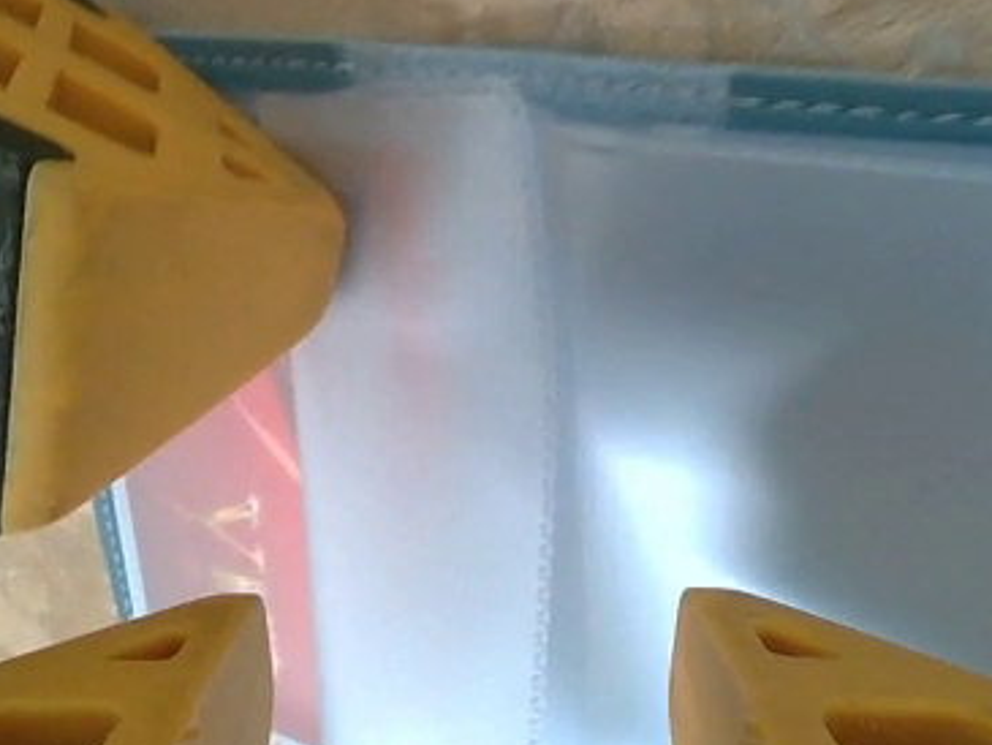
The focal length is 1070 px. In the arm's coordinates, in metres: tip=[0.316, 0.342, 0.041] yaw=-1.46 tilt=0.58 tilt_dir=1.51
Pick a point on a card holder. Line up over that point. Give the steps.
Card holder: at (958, 371)
Spot straight below the gripper: (607, 500)
Gap right in the picture ~ 0.031 m
Gap up in the picture ~ 0.024 m
Picture right, in the arm's axes = (cos(yaw), sin(yaw)) = (cos(-1.46), sin(-1.46)) = (0.111, -0.994)
Picture up, in the arm's axes = (-sin(yaw), cos(yaw)) = (0.994, 0.111)
Move = gap right * picture right + gap up * picture up = 0.031 * (0.111, -0.994) + 0.024 * (0.994, 0.111) = (0.027, -0.028) m
Target = tip + move = (0.316, 0.342) + (0.027, -0.028) = (0.343, 0.314) m
Distance to move = sqrt(0.027**2 + (-0.028)**2) = 0.039 m
Lined up before the move (within 0.02 m)? 0.039 >= 0.02, so no
